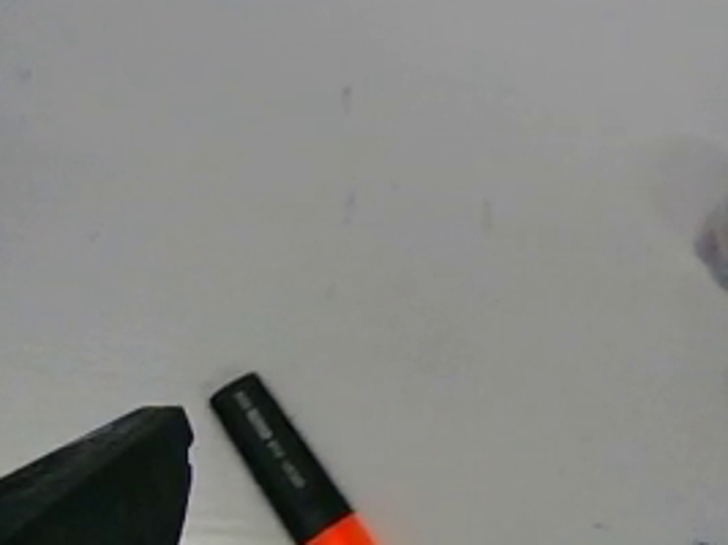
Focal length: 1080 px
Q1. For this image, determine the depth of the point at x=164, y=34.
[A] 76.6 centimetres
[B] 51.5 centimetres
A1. B

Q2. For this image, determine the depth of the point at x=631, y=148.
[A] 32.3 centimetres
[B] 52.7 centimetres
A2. B

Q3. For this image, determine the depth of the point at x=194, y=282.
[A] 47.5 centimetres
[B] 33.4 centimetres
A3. A

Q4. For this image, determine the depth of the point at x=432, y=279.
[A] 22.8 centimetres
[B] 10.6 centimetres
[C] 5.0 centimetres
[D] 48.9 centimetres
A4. D

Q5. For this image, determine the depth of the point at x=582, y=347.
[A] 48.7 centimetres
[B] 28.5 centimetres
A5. A

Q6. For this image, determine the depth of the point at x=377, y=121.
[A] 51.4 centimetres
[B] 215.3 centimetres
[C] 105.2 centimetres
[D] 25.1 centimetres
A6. A

